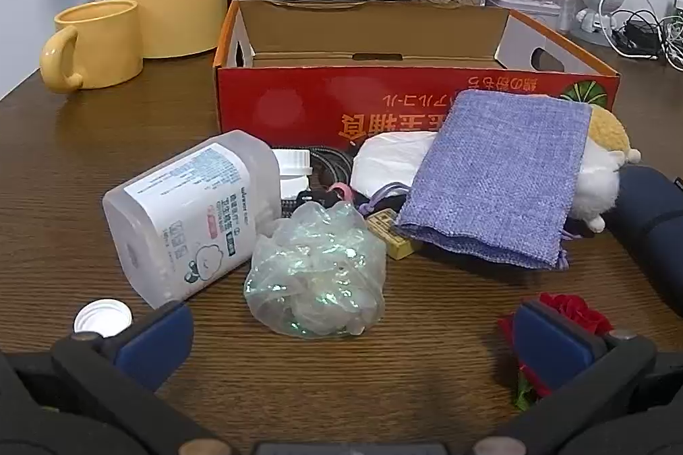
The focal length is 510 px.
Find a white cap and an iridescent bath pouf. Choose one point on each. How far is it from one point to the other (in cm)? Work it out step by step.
White cap: at (102, 316), depth ≈ 21.3 cm
Iridescent bath pouf: at (314, 271), depth ≈ 20.4 cm
Difference across the image ≈ 10.8 cm
Depth difference = 21.3 - 20.4 = 0.9 cm
Total distance = sqrt(difference across the image^2 + depth difference^2) = sqrt(10.8^2 + 0.9^2) = 10.8 cm
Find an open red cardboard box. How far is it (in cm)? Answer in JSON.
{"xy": [412, 99], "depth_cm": 35.3}
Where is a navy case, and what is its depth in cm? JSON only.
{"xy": [675, 230], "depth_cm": 26.3}
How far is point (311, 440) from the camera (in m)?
0.180
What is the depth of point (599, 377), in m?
0.075
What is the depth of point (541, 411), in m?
0.068
